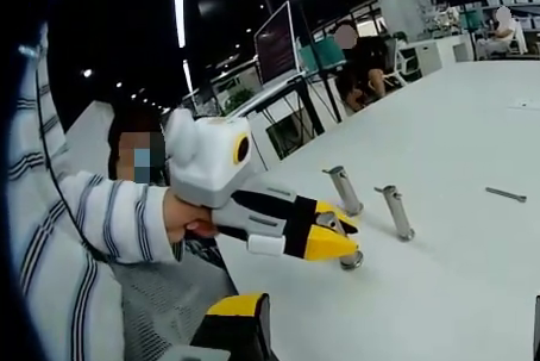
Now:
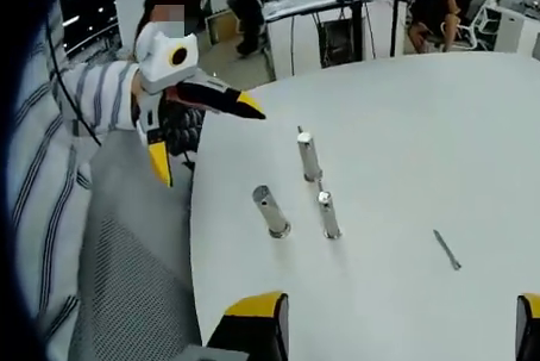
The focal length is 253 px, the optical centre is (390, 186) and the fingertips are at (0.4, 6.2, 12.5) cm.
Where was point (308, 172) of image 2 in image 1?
[349, 207]
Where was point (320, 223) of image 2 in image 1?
[390, 234]
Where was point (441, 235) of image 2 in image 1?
[494, 188]
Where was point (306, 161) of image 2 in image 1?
[344, 196]
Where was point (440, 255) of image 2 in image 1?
[504, 200]
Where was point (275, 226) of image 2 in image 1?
[347, 258]
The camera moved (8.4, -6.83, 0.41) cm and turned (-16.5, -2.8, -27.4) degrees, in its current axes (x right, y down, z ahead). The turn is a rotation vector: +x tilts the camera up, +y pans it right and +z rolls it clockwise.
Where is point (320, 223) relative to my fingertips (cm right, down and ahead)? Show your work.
In image 1: (390, 234)
Lens distortion: small
With the camera's turn undone = (390, 234) rotated by (16.5, 2.8, 27.4) degrees = (397, 161)
Disparity in x = 397 - 320 = 77 px
Pixels from centre = 397 - 390 = 7 px
Depth = (focal length * move right - pixels from centre * move ahead) / disparity = (253 * 8.4 - 7 * 0.41) / 77 = (2125.2 - 2.87) / 77 = 2122.33 / 77 = 27.6 cm
Right of the camera ~ -7.9 cm
Down from the camera ~ 4.1 cm
From the fingertips = (right, down, depth) - fingertips = (-7.9, 4.1, 27.6) - (0.4, 6.2, 12.5) = (-8.3, -2.1, 15.1) cm
Would the fingertips close on that exact spot? no
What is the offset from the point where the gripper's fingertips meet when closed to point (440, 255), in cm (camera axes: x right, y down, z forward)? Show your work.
In image 1: (504, 200)
Lens distortion: too large to triangulate
Depth ~ 25.5 cm
Right of the camera ~ 5.3 cm
Down from the camera ~ 7.2 cm
From the fingertips = (right, down, depth) - fingertips = (5.3, 7.2, 25.5) - (0.4, 6.2, 12.5) = (4.9, 1.0, 13.0) cm
Would the fingertips close on that exact spot? no
